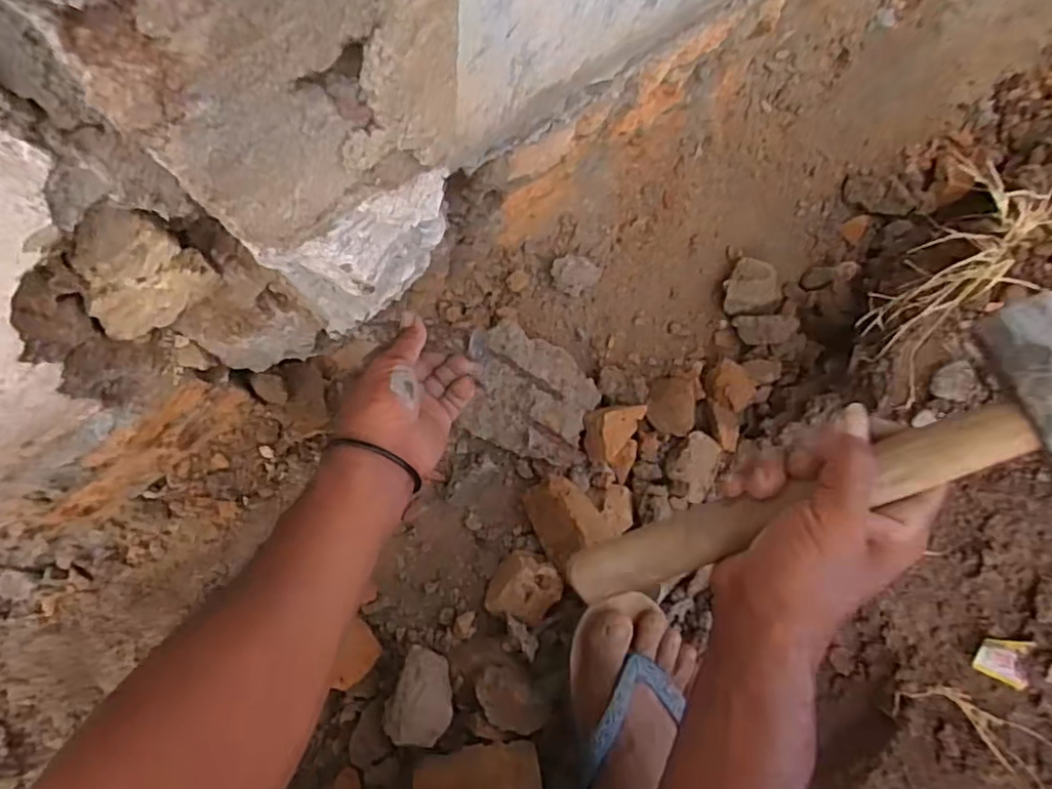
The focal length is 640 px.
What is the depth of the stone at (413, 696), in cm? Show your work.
Endpoints: (439, 654), (401, 746)
Real size ~ 8.7 cm
Size in the image = sqrt((439 - 401)**2 + (746 - 654)**2) = 100 px
Distance from the camera = focal length * real size / size in the image = 640 * 8.7 / 100 = 55.7 cm
